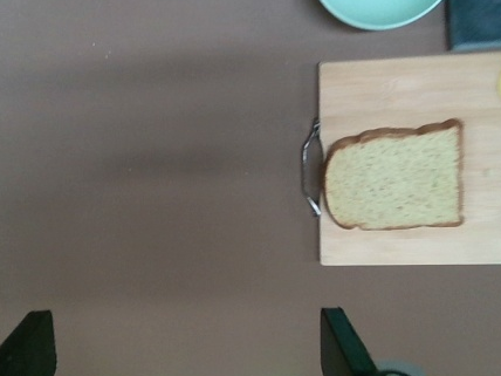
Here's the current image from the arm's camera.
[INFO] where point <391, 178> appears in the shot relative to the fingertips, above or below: Above.
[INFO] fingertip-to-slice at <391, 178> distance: 36.9 centimeters.
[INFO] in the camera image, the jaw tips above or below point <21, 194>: Below.
